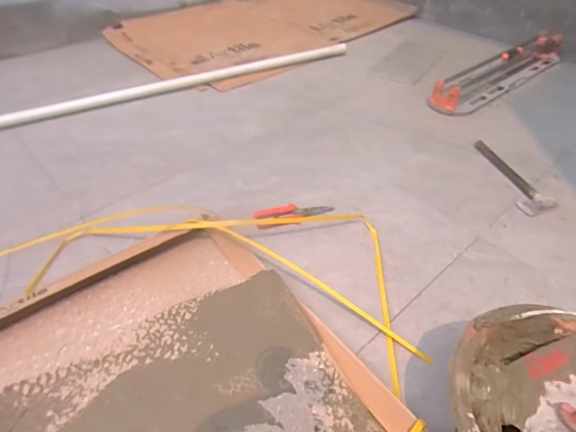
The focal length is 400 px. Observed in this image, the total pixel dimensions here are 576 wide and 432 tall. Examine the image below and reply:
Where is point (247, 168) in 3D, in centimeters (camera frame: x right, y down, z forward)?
(-10.0, -11.6, 97.1)

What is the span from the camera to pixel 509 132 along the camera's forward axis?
43.93 inches

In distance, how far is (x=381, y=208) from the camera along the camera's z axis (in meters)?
0.866

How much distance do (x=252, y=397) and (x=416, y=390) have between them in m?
0.240

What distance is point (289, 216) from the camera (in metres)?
0.843

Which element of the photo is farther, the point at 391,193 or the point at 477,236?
the point at 391,193

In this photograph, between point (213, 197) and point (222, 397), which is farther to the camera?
point (213, 197)

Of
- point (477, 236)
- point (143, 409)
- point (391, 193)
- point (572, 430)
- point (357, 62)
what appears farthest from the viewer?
point (357, 62)

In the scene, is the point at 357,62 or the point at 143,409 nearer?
the point at 143,409

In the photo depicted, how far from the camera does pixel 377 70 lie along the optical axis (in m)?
1.353

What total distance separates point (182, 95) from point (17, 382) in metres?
0.792

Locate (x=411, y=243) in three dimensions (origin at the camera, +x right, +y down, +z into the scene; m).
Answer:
(0.248, 0.056, 0.795)

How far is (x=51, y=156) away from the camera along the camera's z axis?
0.936 meters

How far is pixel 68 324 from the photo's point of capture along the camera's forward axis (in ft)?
2.020

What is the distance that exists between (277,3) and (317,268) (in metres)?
1.576

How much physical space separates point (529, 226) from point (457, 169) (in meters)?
0.222

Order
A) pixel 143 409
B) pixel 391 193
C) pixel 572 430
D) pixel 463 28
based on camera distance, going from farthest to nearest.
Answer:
pixel 463 28 > pixel 391 193 > pixel 143 409 > pixel 572 430

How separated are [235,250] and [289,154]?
0.369m

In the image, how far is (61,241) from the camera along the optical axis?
75.1cm

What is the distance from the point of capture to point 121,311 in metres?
0.639

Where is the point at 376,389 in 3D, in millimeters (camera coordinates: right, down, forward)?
(124, 244, 555)

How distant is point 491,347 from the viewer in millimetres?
505

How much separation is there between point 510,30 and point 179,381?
5.848 feet
